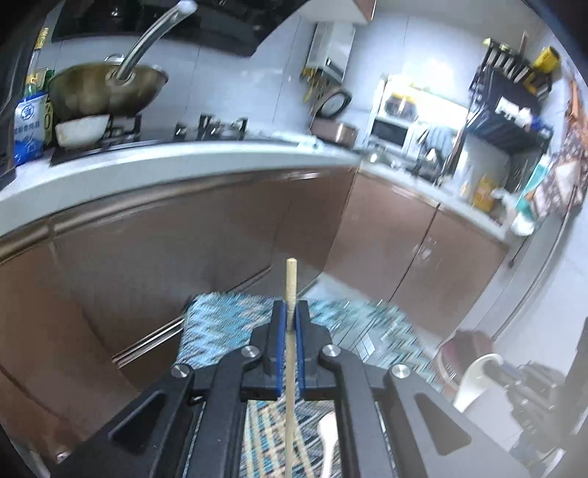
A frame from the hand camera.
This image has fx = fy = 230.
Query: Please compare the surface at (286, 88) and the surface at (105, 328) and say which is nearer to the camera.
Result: surface at (105, 328)
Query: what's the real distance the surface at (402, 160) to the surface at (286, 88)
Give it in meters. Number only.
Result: 0.896
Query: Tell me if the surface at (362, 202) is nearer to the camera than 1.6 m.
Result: yes
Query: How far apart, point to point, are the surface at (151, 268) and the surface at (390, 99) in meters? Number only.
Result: 1.686
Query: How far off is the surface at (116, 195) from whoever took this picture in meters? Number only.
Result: 0.241
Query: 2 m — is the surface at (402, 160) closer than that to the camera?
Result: yes
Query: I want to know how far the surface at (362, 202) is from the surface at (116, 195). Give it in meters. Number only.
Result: 1.066
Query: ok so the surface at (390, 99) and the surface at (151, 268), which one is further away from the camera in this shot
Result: surface at (390, 99)
